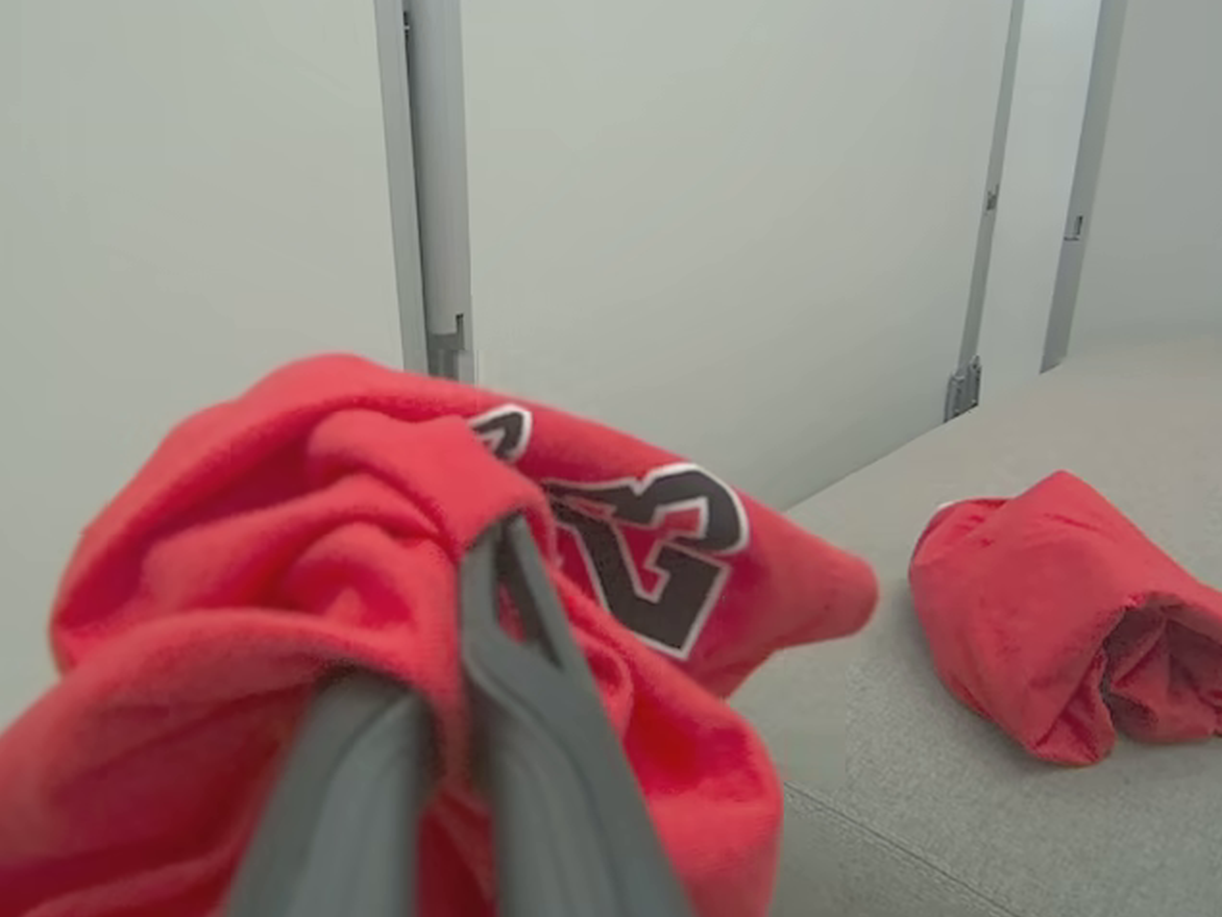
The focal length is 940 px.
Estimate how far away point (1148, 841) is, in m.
0.416
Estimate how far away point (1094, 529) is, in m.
0.485
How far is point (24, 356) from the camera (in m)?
0.567
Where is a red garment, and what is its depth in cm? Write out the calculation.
Location: (1086, 644)
Edges: (1023, 745), (1161, 553)
Size in pixels = √((1161 − 1023)² + (745 − 553)²) = 236 px
Actual size ≈ 11.3 cm
Distance = focal length × actual size / size in pixels = 940 × 11.3 / 236 = 45.0 cm
